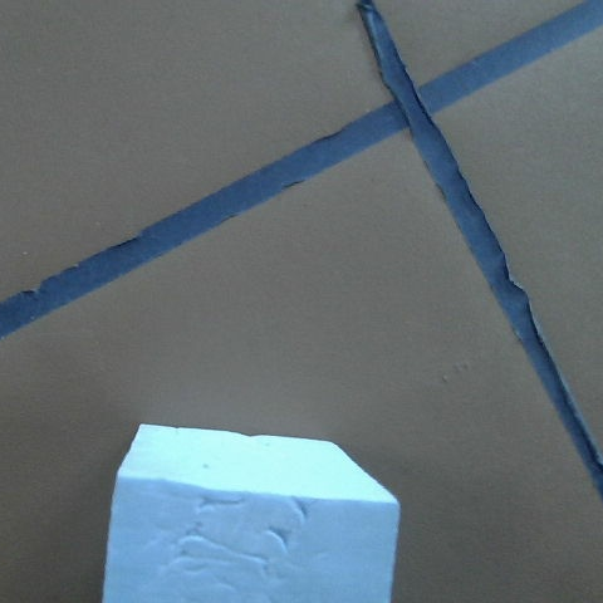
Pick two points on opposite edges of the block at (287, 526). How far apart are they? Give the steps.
Actual span ≈ 6.0 cm
Edge pixels: (112, 512), (395, 536)
Span in pixels = √((395 - 112)² + (536 - 512)²) = 284 px
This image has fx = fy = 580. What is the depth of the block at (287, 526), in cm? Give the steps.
Distance from the camera = focal length × actual span / span in pixels = 580 × 6.0 / 284 = 12.3 cm
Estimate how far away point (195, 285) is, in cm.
18.2
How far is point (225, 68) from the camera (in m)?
0.184
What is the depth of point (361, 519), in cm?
12.5
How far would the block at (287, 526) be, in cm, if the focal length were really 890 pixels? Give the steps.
Distance from the camera = focal length × actual span / span in pixels = 890 × 6.0 / 284 = 18.8 cm
